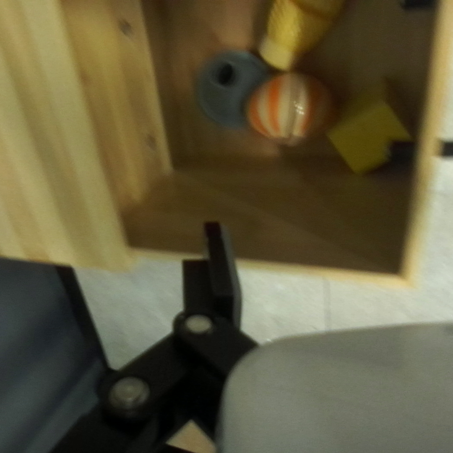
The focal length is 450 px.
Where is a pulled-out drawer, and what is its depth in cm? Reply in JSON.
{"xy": [329, 267], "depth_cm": 22.6}
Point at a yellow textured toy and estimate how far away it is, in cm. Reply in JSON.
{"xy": [297, 30], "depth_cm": 29.4}
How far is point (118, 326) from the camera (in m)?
0.576
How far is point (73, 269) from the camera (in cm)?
55.1
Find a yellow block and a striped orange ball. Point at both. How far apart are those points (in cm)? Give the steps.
Yellow block: at (367, 130), depth: about 28.9 cm
Striped orange ball: at (282, 108), depth: about 30.6 cm
Gap in the image plane: about 5.4 cm
Depth gap = 30.6 - 28.9 = 1.7 cm
Total distance = sqrt(gap in the image plane^2 + depth gap^2) = sqrt(5.4^2 + 1.7^2) = 5.7 cm
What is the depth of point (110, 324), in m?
0.579
